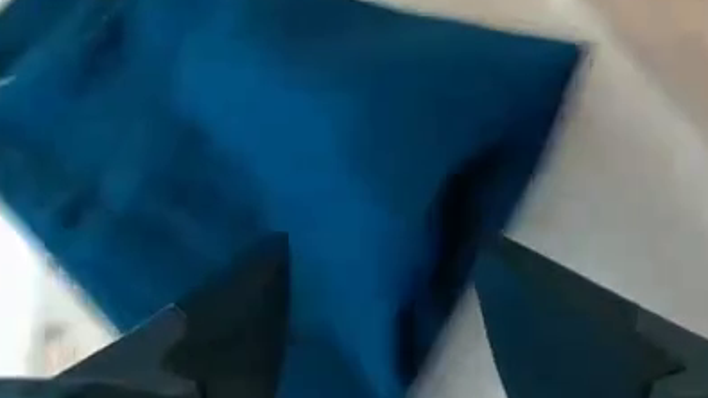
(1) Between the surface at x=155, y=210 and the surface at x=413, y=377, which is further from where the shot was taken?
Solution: The surface at x=155, y=210
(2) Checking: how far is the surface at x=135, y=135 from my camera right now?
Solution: Approximately 7.1in
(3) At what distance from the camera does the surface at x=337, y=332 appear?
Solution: Approximately 5.1in
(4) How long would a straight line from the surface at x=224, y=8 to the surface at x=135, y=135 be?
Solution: Approximately 2.0in
